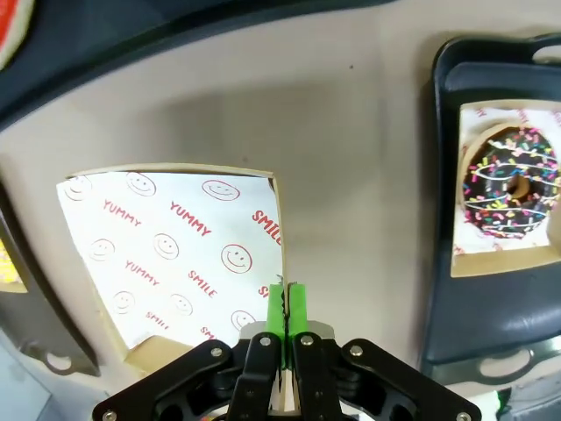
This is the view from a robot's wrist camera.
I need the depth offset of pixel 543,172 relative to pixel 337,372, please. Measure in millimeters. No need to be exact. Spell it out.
Eighty-five millimetres
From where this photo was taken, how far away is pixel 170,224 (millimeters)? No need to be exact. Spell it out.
One hundred fifty-three millimetres
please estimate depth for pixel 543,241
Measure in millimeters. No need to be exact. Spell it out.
Two hundred thirty-two millimetres
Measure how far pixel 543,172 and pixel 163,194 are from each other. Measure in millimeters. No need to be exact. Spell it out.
Two hundred fifty-seven millimetres
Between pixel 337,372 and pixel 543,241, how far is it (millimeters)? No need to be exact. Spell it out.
Two hundred seventy-four millimetres
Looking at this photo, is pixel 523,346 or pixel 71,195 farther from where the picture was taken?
Pixel 523,346
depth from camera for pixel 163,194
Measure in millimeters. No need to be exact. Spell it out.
One hundred forty-five millimetres
